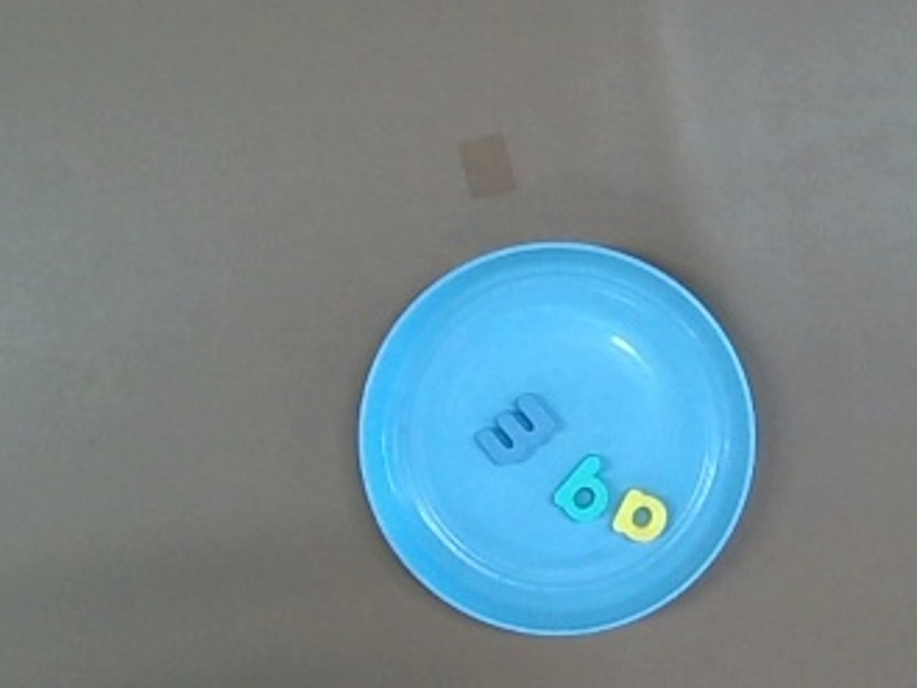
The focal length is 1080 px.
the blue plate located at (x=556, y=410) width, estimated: 19.7 cm.
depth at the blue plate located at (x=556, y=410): 56.0 cm.
